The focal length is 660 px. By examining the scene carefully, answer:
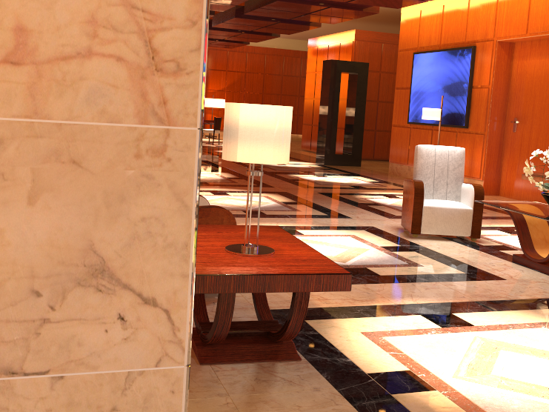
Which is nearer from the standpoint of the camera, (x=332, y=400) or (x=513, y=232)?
(x=332, y=400)

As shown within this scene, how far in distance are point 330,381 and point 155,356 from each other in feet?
5.41

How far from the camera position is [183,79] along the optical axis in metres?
1.55

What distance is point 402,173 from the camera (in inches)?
548

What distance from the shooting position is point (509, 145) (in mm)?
11276

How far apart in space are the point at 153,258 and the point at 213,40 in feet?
65.1

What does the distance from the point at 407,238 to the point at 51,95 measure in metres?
5.77

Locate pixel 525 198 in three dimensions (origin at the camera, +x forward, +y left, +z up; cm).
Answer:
(1090, -414, 12)

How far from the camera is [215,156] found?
16093mm

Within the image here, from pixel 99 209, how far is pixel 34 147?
202 mm

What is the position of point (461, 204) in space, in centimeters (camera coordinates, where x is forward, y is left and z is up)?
(703, -199, 2)

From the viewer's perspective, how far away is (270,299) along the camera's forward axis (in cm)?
437

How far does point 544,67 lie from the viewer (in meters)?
10.5

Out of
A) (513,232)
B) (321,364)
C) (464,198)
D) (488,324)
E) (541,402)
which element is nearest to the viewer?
(541,402)

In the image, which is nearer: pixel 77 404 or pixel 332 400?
pixel 77 404

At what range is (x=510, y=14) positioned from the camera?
10.7m

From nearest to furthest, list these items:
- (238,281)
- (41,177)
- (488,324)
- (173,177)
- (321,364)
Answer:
1. (41,177)
2. (173,177)
3. (238,281)
4. (321,364)
5. (488,324)

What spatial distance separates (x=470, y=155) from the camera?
11.7 meters

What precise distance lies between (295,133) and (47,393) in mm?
26325

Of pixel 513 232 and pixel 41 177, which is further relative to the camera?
pixel 513 232

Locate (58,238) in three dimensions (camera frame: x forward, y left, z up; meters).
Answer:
(1.51, 0.50, -0.07)

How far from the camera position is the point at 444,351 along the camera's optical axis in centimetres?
363

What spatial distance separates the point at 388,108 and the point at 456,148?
36.4ft
